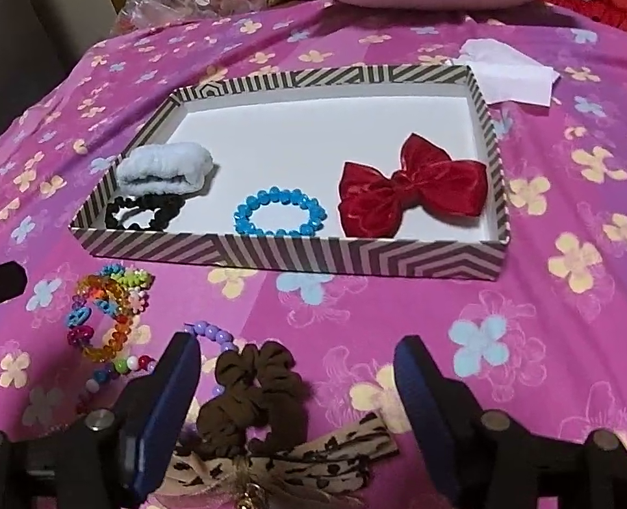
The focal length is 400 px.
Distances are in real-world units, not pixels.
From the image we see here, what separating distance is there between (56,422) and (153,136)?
0.300m

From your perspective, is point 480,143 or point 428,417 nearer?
point 428,417

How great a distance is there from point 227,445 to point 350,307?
0.109 m

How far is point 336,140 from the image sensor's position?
34.7 cm

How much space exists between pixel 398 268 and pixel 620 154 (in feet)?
0.821

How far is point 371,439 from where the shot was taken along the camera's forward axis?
0.537 feet

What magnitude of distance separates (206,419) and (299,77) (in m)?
0.336

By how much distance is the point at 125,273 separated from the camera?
0.283 meters

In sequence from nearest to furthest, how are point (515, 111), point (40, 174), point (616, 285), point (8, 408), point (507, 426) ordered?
point (507, 426)
point (616, 285)
point (8, 408)
point (515, 111)
point (40, 174)

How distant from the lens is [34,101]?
1.143 m

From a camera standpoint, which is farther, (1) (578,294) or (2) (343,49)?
(2) (343,49)

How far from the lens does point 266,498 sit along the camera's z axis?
0.563ft

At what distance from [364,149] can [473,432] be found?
0.286 meters

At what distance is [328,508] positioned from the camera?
0.166 metres

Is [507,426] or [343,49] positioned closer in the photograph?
[507,426]

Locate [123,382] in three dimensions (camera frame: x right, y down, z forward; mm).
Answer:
(-123, 85, 230)

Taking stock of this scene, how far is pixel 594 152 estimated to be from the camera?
274mm

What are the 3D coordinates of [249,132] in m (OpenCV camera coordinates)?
(-0.064, -0.123, 0.383)

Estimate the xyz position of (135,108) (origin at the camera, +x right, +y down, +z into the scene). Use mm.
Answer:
(-232, -190, 459)

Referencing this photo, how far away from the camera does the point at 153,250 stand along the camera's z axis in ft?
0.912

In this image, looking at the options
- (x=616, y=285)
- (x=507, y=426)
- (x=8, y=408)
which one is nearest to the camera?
(x=507, y=426)

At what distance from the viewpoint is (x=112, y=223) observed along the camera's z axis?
1.039 feet

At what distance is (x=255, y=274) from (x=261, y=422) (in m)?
0.105
